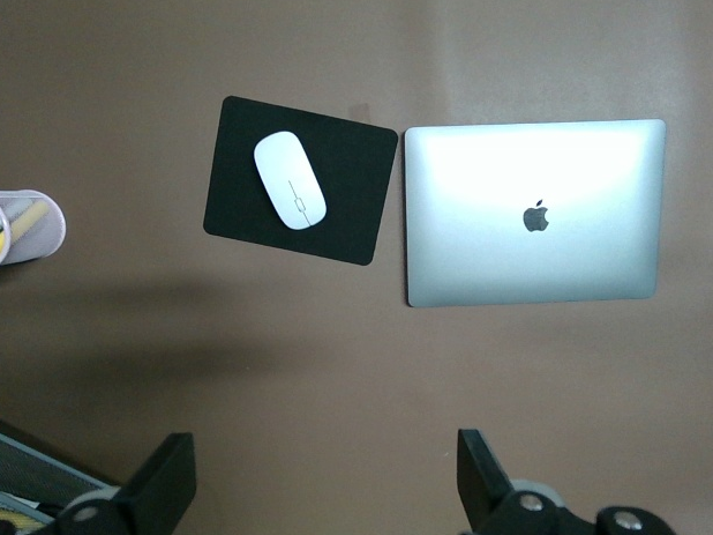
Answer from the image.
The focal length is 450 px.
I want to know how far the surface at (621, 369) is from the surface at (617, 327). approx. 2.2 inches
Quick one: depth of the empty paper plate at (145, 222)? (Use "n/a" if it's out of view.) n/a
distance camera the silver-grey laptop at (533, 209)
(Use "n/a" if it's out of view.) approx. 20.7 inches
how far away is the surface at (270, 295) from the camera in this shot approx. 21.5 inches
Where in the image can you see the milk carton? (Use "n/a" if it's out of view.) n/a
